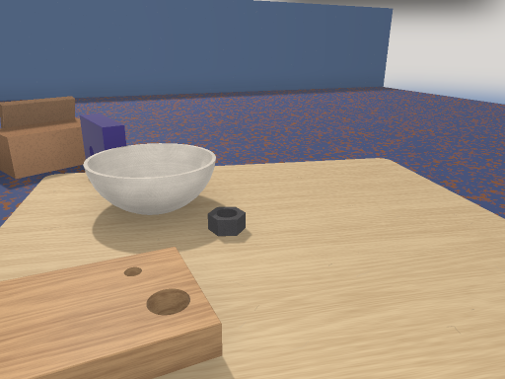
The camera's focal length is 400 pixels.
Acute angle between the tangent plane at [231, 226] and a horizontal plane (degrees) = 90 degrees
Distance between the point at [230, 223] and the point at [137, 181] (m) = 0.08 m
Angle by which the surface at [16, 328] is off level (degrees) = 0 degrees
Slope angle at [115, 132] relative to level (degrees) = 90 degrees
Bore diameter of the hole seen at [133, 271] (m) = 0.01 m
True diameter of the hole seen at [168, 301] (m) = 0.02 m
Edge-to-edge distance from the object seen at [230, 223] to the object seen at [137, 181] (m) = 0.02 m
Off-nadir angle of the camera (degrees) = 70 degrees
